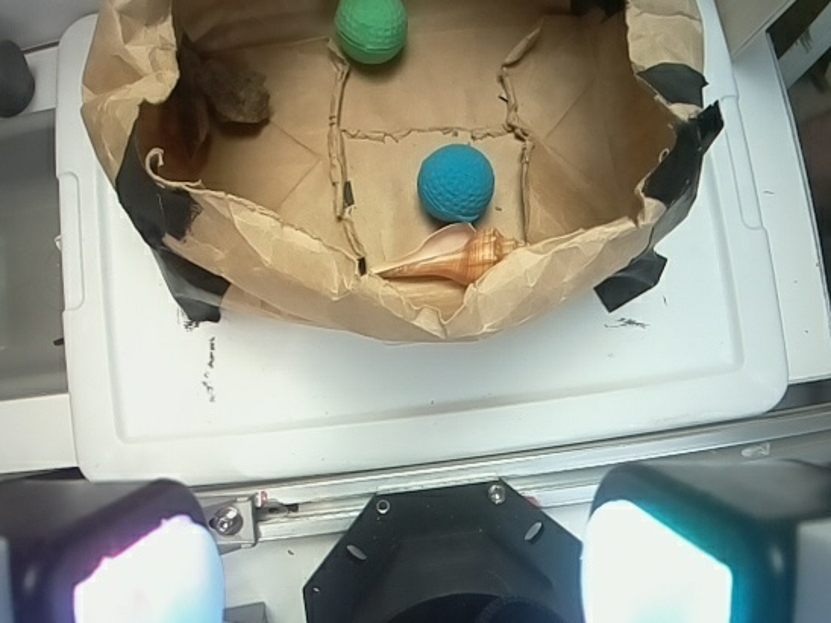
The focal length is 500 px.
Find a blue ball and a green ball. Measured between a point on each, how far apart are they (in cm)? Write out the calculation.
Blue ball: pixel (455, 184), depth ≈ 26.1 cm
Green ball: pixel (372, 23), depth ≈ 26.2 cm
Difference across the image ≈ 9.9 cm
Depth difference = 26.2 - 26.1 = 0.1 cm
Total distance = √(difference across the image² + depth difference²) = √(9.9² + 0.1²) = 9.9 cm
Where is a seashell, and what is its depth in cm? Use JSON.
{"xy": [449, 255], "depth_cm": 27.4}
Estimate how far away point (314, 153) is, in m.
0.292
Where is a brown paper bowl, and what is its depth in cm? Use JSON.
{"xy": [381, 290], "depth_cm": 15.4}
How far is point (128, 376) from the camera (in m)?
0.289
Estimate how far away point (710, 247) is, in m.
0.285
